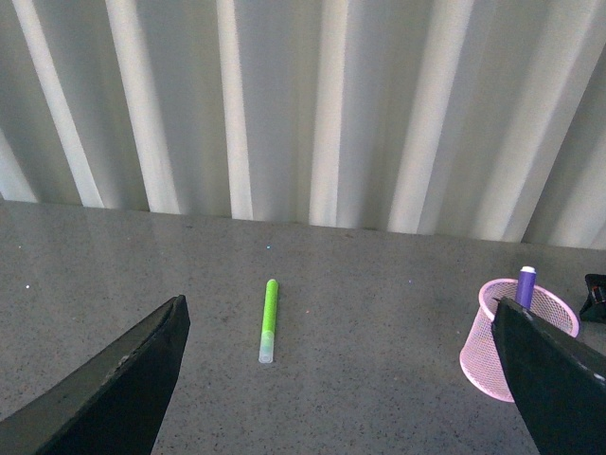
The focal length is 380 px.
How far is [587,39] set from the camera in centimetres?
48.4

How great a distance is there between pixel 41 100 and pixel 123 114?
0.450 ft

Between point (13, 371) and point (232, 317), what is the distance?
0.238 m

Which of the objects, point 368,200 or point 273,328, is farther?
point 368,200

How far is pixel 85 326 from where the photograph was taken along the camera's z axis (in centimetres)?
45.9

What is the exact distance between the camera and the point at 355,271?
0.578 m

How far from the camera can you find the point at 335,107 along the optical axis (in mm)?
563

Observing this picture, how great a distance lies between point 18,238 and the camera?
617 mm

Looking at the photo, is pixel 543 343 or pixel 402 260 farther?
pixel 402 260

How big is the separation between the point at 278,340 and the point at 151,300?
0.185m

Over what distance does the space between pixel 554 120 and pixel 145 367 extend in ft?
2.118

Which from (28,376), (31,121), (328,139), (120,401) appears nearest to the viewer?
(120,401)

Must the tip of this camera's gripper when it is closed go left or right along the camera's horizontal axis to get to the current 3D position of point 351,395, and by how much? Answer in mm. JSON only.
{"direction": "right", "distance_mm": 42}

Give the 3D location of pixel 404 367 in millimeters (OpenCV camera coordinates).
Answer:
(115, 152, 426)

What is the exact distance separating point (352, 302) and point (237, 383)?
0.192m

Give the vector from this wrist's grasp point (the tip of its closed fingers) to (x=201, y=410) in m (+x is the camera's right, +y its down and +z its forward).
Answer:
(-0.109, 0.154, 0.269)

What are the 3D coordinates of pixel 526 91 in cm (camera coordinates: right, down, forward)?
(33.2, -20.9, 55.4)

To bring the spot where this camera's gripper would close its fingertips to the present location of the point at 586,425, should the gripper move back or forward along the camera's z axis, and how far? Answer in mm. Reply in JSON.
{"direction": "back", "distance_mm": 30}

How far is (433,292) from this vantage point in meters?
0.543

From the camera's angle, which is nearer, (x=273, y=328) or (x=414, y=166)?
(x=273, y=328)

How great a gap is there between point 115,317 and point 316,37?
1.536 ft

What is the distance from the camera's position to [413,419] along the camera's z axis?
372 mm

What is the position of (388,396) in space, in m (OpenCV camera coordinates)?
(0.090, 0.171, 0.393)

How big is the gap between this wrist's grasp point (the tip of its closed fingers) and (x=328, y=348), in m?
0.363

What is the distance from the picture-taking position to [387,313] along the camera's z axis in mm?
501

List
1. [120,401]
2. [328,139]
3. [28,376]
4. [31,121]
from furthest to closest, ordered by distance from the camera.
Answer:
[31,121] > [328,139] > [28,376] > [120,401]

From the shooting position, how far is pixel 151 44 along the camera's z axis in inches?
21.30
